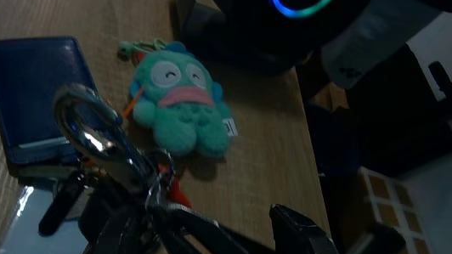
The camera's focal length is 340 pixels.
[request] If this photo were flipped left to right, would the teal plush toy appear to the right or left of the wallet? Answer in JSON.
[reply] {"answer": "left"}
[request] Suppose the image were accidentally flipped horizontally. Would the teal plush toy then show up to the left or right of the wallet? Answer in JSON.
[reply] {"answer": "left"}
